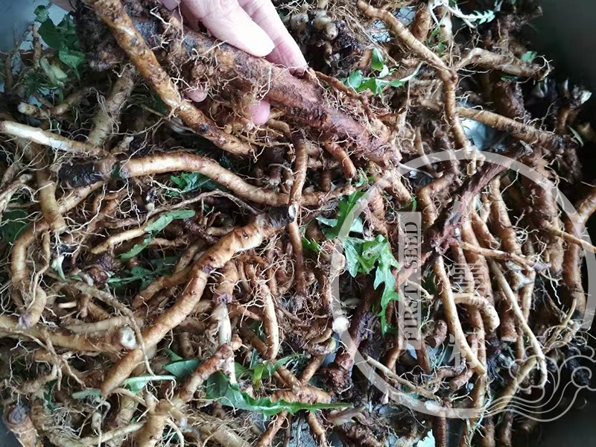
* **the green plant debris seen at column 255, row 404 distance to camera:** 366 millimeters.
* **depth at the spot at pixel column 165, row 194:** 383 millimeters.
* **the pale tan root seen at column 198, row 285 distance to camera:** 360 millimeters.
